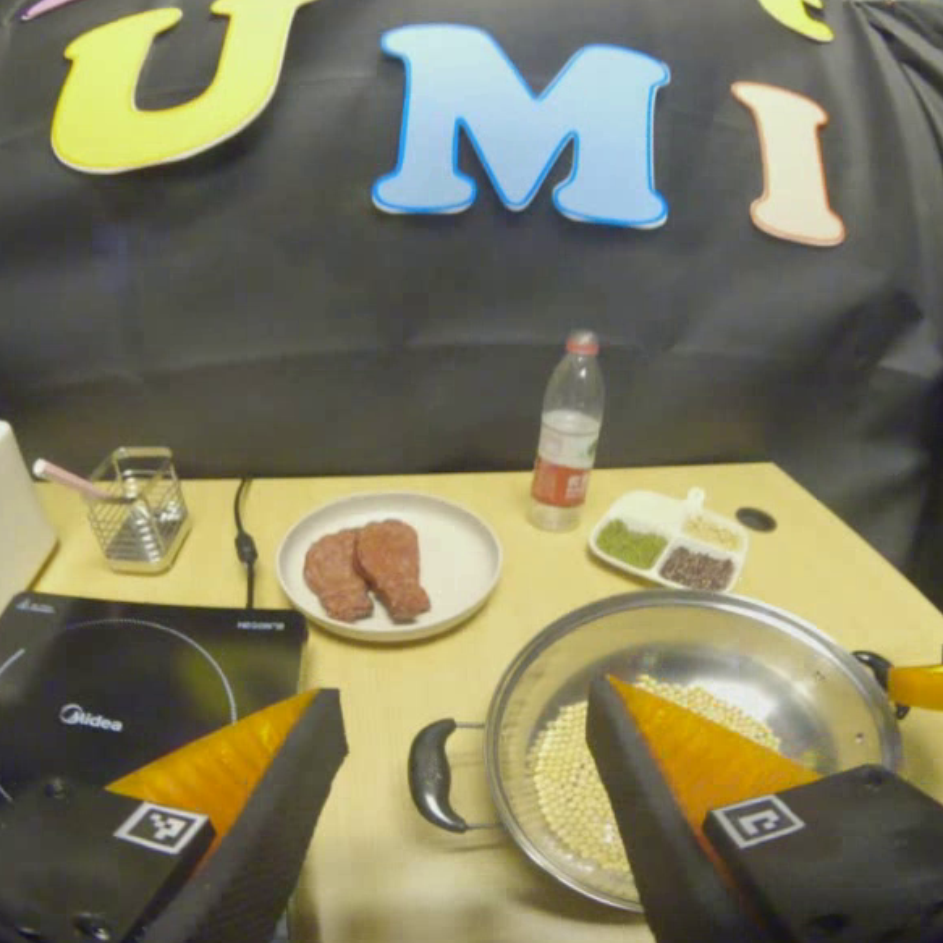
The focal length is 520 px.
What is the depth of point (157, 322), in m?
0.495
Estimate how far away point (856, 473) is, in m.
0.680
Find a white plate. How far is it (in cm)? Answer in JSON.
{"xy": [458, 544], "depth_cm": 51.2}
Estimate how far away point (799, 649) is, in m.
0.301
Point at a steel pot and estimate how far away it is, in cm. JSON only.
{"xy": [688, 636], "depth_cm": 34.5}
